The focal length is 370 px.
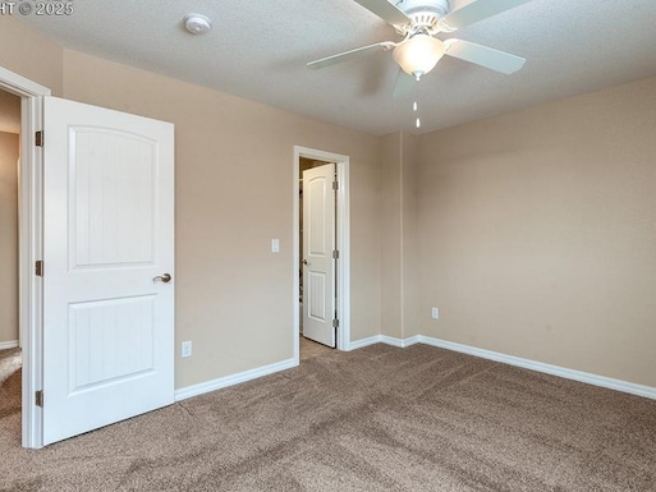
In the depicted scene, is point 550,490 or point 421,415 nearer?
point 550,490

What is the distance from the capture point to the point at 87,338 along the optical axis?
90.2 inches

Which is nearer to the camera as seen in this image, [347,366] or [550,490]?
[550,490]

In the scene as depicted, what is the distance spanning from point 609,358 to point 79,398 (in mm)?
3872

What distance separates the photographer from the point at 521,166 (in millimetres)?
3505

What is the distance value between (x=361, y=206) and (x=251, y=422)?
8.35 feet

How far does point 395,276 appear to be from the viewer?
4.23 meters

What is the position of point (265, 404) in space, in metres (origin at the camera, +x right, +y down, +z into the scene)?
(-0.46, 1.16, 2.72)

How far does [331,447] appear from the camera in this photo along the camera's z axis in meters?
2.15

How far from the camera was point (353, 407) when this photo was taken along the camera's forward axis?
8.82 feet

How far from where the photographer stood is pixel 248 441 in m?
2.21

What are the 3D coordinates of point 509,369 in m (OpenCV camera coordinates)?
(1.67, 1.14, 3.44)

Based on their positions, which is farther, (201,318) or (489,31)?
(201,318)

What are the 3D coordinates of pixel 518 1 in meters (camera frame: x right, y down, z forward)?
(0.76, -0.97, 1.47)

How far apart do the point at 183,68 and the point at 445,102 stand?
2.17 metres

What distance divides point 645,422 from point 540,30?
2.57 metres

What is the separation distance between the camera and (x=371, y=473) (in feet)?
6.31

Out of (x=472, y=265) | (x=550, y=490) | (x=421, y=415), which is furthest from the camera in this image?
(x=472, y=265)

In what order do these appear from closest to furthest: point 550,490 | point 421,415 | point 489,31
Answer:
point 550,490 → point 489,31 → point 421,415

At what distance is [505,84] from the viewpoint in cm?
289

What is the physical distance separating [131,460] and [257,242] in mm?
1800

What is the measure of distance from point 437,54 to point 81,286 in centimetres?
240

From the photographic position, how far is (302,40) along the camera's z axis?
224 cm
